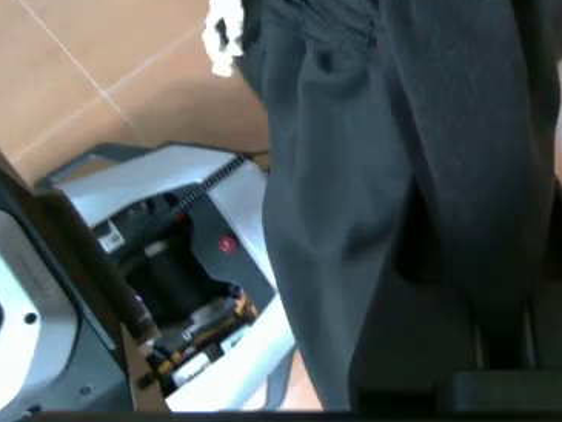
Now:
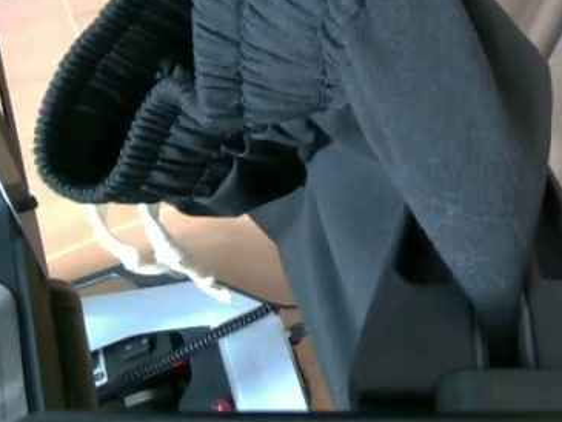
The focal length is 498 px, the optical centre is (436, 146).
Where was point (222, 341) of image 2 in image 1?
[210, 191]
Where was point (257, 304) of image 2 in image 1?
[232, 156]
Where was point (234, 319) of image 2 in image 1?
[215, 172]
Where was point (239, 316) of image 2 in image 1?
[219, 169]
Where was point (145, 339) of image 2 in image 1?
[144, 203]
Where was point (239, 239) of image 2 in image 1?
[199, 98]
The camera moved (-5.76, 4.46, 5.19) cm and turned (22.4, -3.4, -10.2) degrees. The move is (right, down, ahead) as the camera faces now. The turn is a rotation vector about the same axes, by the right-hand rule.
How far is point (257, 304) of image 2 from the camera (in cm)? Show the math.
Same point in image 1: (232, 156)
Lens distortion: small
Without the rotation = (232, 156) rotated by (-22.4, 3.4, 10.2) degrees = (236, 322)
Parallax in x = 236 - 257 = -21 px
Pixels from centre = 236 - 436 = -200 px
Depth = (focal length · move right - pixels from centre · move ahead) / parallax = (498 · (-5.76) - (-200) · 5.19) / (-21) = (-2868.48 - (-1038)) / (-21) = -1830.48 / (-21) = 87.2 cm
